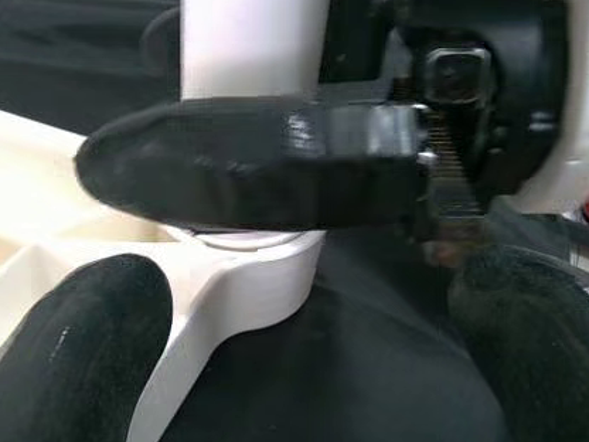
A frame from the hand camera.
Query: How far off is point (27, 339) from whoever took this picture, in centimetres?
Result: 6.6 centimetres.
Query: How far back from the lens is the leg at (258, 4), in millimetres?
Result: 127 millimetres.
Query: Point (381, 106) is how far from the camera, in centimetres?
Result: 10.4 centimetres.
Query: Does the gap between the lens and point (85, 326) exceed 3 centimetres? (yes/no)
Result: Yes.
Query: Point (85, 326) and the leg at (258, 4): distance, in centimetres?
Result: 8.5 centimetres.
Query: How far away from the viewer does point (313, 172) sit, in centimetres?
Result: 9.8 centimetres.
